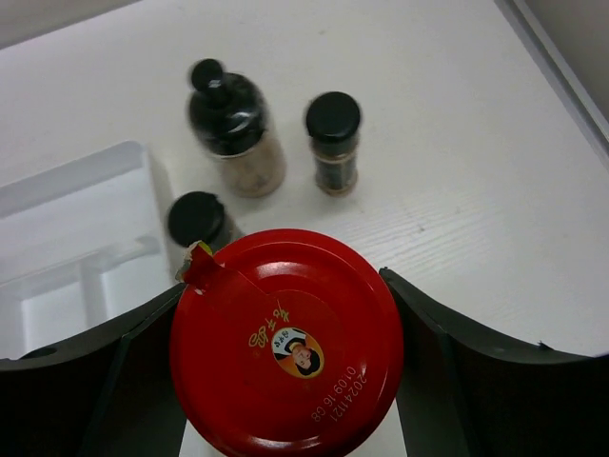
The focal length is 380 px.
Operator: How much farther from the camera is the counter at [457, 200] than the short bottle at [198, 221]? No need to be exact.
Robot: 97 mm
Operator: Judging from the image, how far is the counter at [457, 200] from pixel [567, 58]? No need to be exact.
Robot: 216 mm
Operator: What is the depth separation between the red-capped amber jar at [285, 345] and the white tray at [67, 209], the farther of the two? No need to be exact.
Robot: 275 mm
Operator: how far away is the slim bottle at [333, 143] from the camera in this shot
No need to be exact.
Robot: 260 mm
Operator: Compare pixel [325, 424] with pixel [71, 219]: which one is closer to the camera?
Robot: pixel [325, 424]
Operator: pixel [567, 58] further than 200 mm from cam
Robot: yes
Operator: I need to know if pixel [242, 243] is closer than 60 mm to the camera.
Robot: no
